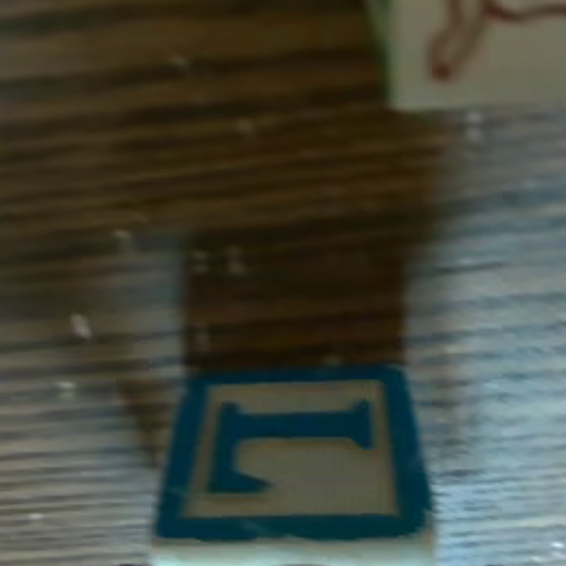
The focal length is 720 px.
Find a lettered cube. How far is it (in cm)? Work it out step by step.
Position in the image: (295, 521)
Endpoints: (154, 536), (433, 536)
Apparent size = 433 - 154 = 279 px
Real size ~ 2.9 cm
Depth = focal length * real size / apparent size = 720 * 2.9 / 279 = 7.5 cm
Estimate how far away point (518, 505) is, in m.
0.110
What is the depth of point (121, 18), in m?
0.072
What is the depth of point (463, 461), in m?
0.105
